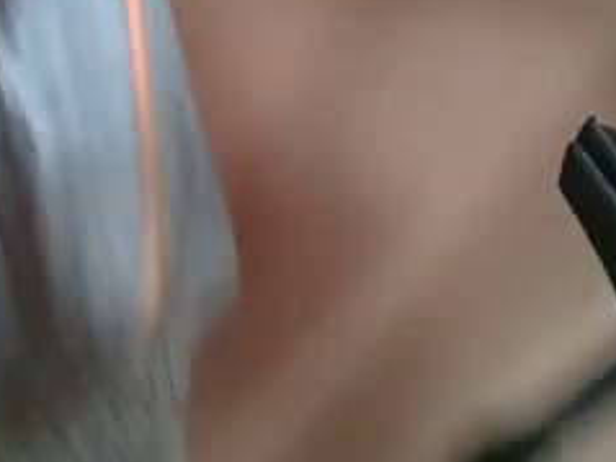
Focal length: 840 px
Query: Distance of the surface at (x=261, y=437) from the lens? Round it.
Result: roughly 80 centimeters
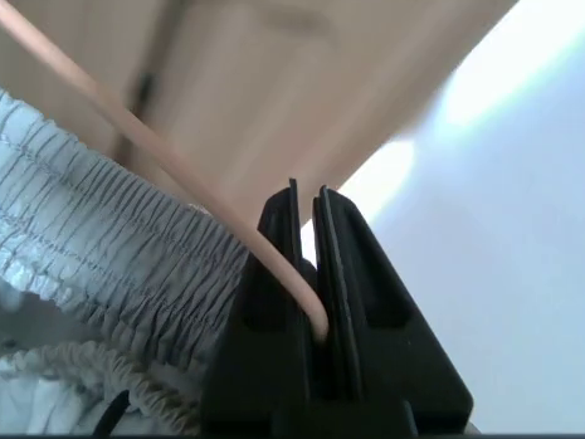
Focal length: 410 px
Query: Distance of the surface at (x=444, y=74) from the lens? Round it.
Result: roughly 103 centimeters
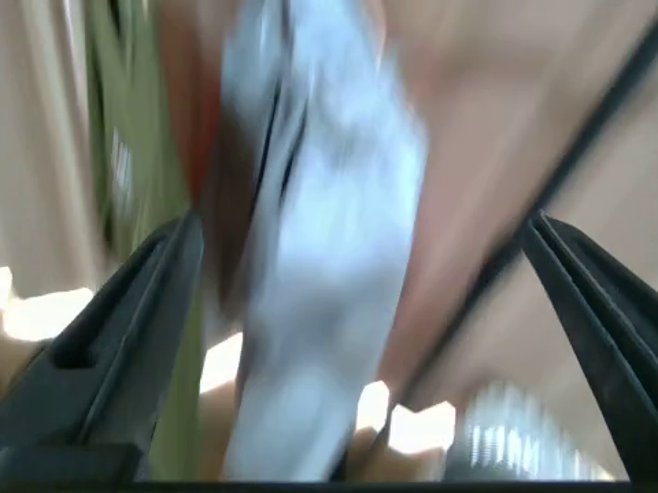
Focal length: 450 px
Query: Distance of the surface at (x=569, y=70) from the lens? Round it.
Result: roughly 52 centimeters
